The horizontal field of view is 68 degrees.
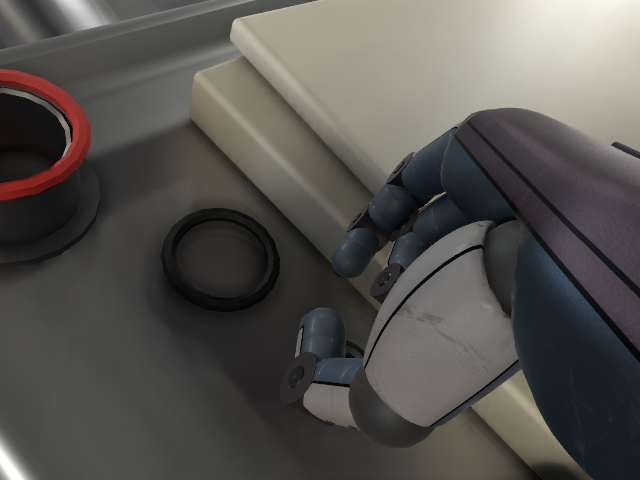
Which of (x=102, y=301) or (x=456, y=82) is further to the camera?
(x=456, y=82)

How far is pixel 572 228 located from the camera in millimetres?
63

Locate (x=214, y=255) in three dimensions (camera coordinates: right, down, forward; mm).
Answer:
(-46, 7, 209)

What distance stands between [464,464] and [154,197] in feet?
0.577

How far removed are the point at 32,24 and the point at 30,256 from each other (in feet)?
0.751

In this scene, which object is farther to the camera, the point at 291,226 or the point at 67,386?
the point at 291,226

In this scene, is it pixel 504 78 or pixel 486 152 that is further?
pixel 504 78

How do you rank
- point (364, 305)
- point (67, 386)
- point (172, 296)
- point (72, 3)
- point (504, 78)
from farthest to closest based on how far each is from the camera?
1. point (72, 3)
2. point (504, 78)
3. point (364, 305)
4. point (172, 296)
5. point (67, 386)

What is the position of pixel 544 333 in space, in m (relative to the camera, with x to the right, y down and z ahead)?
(0.029, 0.012, 0.062)

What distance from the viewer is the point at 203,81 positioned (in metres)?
0.220

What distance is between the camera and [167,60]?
257 millimetres

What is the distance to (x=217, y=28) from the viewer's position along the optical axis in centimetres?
27.2

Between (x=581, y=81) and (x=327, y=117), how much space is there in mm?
203

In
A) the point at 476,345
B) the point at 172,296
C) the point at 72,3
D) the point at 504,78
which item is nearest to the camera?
the point at 476,345

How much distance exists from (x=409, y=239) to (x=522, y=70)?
20.8 cm

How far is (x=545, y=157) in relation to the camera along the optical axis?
0.259ft

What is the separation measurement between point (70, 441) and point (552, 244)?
160 millimetres

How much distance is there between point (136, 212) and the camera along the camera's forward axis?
20.7cm

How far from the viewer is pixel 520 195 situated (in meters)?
0.077

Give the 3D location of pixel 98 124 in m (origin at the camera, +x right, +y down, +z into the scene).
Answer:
(-0.104, -0.054, 0.225)

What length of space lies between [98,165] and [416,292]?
181 mm

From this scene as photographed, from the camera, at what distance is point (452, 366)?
0.078m

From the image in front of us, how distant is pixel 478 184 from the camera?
0.091 metres
